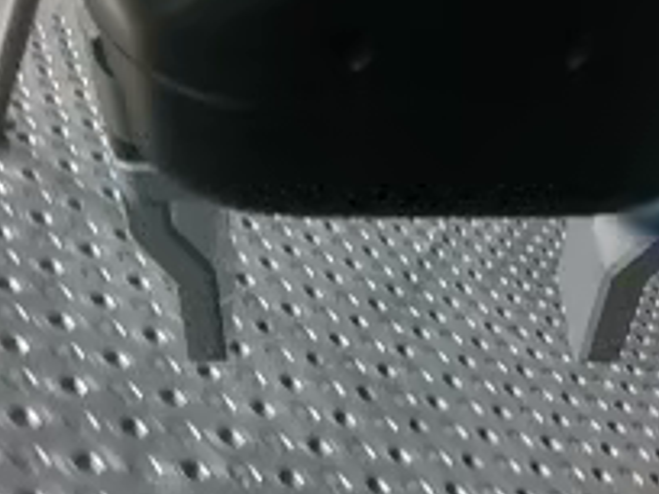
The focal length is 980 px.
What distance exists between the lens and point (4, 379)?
0.250 m

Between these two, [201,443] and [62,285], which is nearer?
[201,443]

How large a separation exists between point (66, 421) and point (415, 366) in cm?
13.9

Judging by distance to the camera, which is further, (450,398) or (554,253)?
(554,253)

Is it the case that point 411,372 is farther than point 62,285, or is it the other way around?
point 411,372

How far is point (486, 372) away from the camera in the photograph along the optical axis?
0.364 meters

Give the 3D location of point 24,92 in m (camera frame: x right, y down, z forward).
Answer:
(-0.124, -0.063, 0.403)

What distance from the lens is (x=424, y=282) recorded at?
411mm

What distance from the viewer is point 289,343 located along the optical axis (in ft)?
1.061

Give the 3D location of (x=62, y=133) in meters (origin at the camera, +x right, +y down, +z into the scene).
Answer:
(-0.103, -0.044, 0.384)

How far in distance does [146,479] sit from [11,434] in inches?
1.35

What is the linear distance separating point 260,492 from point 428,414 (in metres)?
0.085

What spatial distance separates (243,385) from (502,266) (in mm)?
207

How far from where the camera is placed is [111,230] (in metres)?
0.337

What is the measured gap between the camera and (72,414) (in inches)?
9.83

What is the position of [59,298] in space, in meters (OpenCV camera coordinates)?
(-0.080, 0.015, 0.290)

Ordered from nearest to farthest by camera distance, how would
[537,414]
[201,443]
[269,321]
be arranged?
[201,443] < [269,321] < [537,414]

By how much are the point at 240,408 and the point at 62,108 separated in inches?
7.12

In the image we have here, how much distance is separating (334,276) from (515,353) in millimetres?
79

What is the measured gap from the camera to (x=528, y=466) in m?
0.320

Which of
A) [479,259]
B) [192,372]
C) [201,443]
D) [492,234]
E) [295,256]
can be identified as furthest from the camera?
[492,234]

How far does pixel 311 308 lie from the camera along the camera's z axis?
35.0 cm

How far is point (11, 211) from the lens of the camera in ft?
1.052
